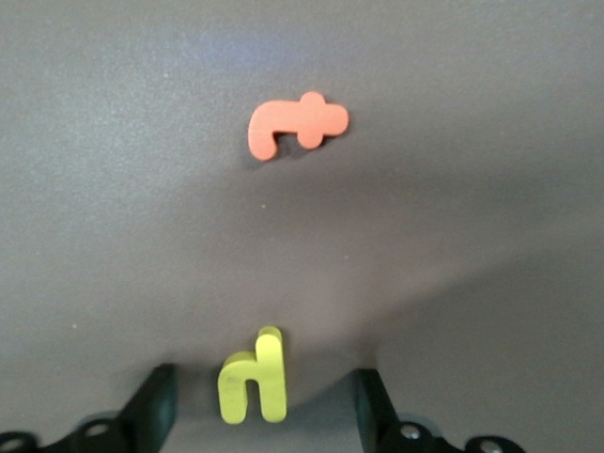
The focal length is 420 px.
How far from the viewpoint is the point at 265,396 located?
0.141m

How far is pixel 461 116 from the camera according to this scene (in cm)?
13.3

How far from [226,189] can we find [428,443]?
0.095 meters

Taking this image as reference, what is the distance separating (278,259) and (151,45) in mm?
80

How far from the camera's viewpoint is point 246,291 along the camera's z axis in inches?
5.65

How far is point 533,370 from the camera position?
14.7 centimetres

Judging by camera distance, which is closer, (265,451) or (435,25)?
(435,25)

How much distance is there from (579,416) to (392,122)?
127 mm

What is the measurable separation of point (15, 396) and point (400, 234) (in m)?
0.155

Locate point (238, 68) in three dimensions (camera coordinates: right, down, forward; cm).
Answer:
(-2.0, -5.0, 13.1)

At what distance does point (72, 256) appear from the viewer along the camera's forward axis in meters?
0.142

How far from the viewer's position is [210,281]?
0.143 metres

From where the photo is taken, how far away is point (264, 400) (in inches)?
5.57

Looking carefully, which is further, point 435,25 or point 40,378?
point 40,378

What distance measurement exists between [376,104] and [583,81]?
65 mm

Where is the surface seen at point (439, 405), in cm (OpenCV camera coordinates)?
(5.1, 6.6, 15.0)

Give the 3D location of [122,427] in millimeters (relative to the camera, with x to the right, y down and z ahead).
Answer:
(-51, 57, 114)

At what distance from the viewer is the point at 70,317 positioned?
146 millimetres

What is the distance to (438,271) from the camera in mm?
142

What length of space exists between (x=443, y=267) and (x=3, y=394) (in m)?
0.169
